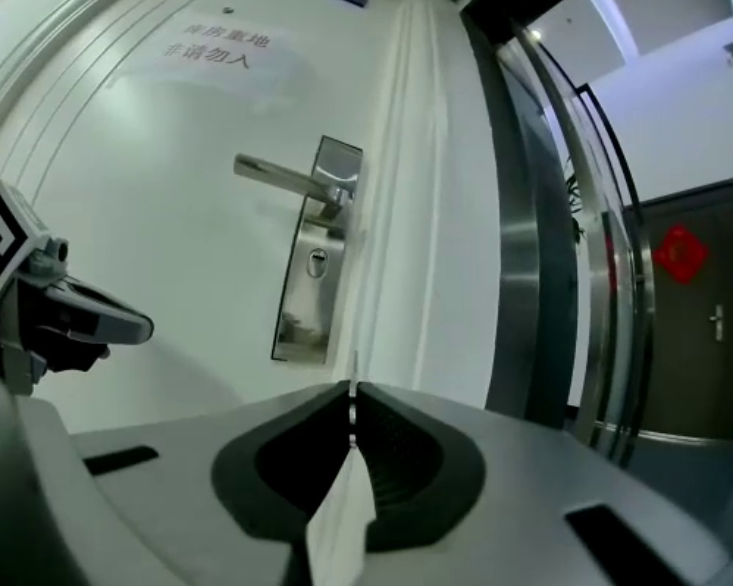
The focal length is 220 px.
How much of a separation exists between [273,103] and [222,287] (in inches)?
11.68

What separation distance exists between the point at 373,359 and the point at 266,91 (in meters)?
0.443

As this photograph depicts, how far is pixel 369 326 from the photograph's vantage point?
0.918ft

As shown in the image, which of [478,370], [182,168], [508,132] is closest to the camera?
[182,168]

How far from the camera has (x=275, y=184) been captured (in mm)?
214

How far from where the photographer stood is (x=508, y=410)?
34.2cm

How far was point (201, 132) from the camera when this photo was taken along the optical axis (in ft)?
0.730

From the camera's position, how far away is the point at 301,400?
0.303 feet

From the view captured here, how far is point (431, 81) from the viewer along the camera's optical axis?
34.6 cm

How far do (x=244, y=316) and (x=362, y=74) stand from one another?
0.505 m

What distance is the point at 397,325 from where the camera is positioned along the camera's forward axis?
286 millimetres

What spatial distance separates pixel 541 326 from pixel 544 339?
0.025m

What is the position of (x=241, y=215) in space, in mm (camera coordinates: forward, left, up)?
(251, 161, 100)

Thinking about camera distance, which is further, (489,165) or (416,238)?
(489,165)

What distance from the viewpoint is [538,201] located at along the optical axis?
1.200ft

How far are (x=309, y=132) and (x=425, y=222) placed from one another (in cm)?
22.7

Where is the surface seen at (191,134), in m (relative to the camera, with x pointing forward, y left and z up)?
(0.216, 0.245, 0.222)

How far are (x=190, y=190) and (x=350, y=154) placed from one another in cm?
23.8

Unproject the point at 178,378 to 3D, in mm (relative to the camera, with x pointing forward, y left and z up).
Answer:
(211, 226, -107)

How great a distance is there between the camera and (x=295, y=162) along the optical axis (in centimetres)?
28.1

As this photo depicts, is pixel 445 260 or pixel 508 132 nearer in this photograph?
pixel 445 260

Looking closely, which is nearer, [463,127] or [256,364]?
[256,364]

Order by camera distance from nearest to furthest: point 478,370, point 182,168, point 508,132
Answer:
point 182,168, point 478,370, point 508,132
